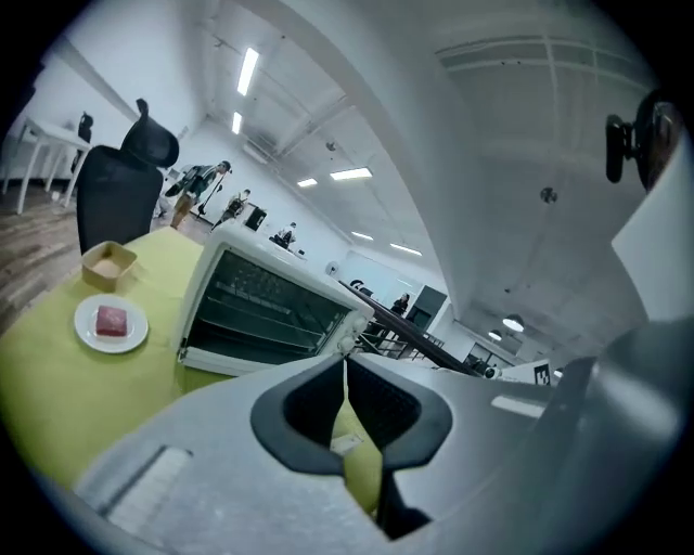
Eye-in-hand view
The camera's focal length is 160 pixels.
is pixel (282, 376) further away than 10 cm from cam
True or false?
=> false
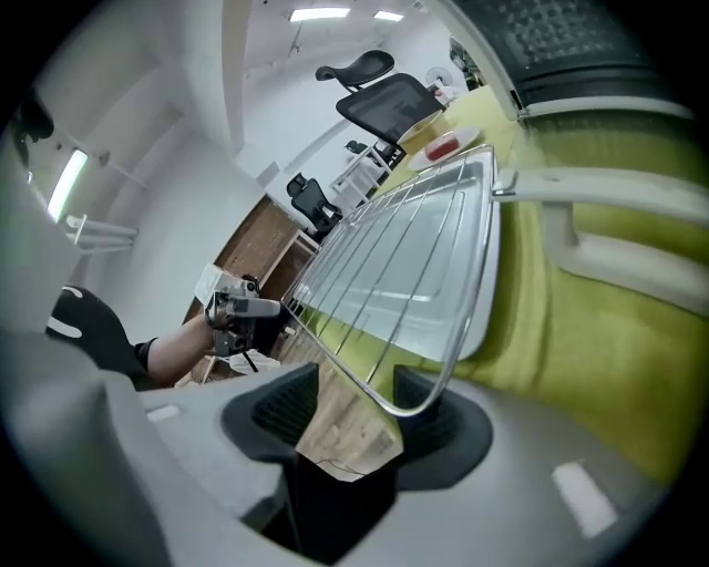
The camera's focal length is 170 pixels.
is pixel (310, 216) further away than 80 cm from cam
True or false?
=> true
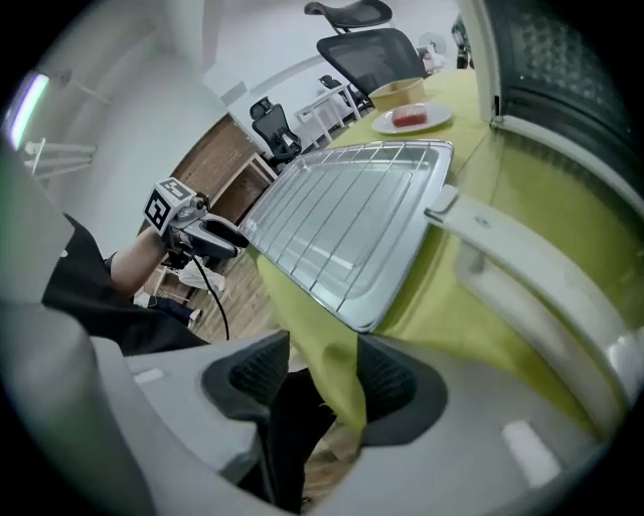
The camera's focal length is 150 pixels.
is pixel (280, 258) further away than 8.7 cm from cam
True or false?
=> true
